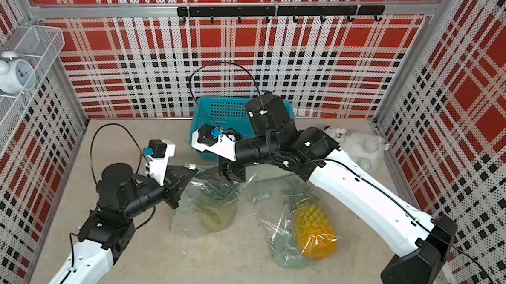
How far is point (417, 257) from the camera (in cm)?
42.0
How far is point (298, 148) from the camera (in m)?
0.512
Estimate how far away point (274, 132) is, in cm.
54.2
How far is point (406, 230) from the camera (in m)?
0.445
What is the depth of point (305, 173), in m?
0.527
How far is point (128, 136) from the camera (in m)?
0.615
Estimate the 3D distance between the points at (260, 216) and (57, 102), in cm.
80.5
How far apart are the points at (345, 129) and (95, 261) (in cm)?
86.7
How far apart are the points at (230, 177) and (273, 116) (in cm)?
16.5
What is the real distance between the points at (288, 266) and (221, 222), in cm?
23.3
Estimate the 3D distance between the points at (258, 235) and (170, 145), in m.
0.446
